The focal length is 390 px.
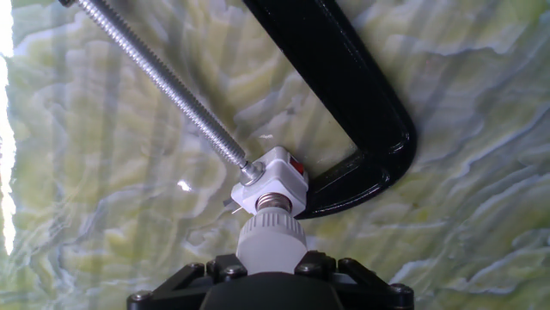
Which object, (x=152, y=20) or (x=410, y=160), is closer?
(x=152, y=20)

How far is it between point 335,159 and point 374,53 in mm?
93

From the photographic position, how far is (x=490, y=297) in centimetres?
41.8

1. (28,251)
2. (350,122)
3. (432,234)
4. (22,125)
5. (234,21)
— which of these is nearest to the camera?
(234,21)

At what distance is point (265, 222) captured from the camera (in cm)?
21.3

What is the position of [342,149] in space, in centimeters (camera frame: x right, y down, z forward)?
(5.3, -0.2, 31.8)

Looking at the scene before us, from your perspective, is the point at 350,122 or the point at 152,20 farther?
the point at 350,122

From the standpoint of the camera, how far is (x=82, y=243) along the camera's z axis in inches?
15.32

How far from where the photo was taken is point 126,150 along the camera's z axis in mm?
324

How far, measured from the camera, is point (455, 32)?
26.3cm

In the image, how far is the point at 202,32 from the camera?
0.27 metres

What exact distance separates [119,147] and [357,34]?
0.683 ft

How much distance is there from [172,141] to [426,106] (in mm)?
202

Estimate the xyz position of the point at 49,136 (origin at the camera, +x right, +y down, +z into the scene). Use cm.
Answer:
(-18.6, -1.2, 31.9)

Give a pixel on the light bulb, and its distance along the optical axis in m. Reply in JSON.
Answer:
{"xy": [271, 241], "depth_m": 0.201}

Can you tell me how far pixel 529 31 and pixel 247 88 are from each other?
0.20 m

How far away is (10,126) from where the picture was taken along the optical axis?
1.032 feet

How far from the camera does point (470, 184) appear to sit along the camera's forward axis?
13.16 inches

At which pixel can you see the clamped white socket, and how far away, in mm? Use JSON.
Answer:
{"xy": [273, 182], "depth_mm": 286}
